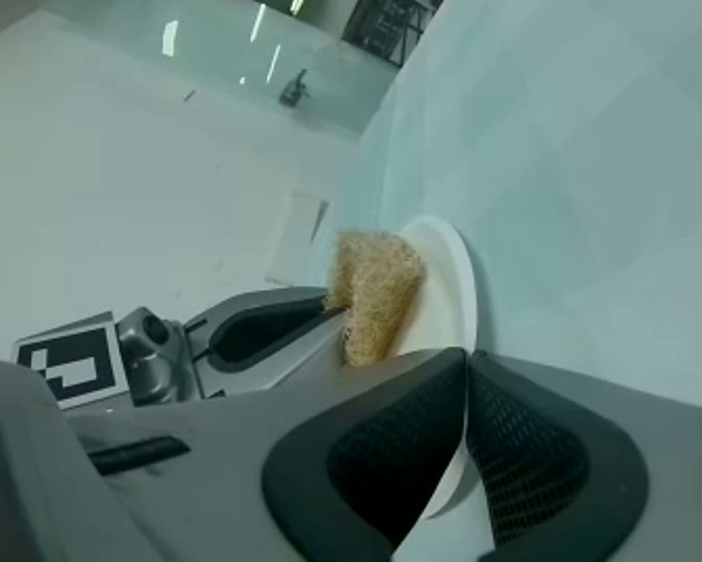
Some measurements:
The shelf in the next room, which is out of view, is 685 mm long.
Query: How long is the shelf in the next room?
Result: The shelf in the next room is 685 mm long.
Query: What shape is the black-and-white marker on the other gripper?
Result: Roughly square
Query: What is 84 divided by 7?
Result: 84 divided by 7 is 12.
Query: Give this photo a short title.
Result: Two grippers scrubbing a dish
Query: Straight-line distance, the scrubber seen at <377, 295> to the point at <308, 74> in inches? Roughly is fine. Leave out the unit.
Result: 59
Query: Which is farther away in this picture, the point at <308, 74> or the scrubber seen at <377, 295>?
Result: point at <308, 74>
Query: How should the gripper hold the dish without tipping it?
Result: Pinch it firmly by the rim and keep it steady while the other gripper works.
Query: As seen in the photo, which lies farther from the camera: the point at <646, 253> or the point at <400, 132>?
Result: point at <400, 132>
